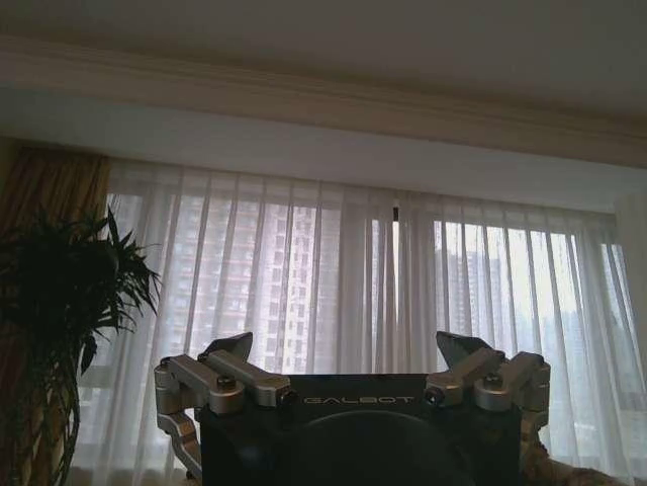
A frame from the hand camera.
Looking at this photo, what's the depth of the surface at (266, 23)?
around 65.7 inches
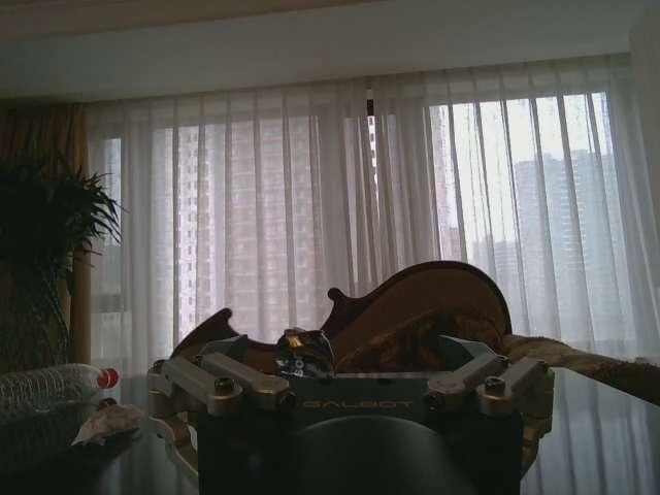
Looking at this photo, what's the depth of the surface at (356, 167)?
around 105.0 inches
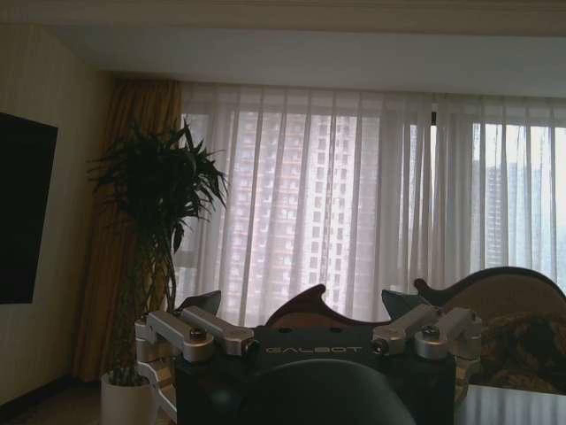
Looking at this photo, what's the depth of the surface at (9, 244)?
around 67.2 inches
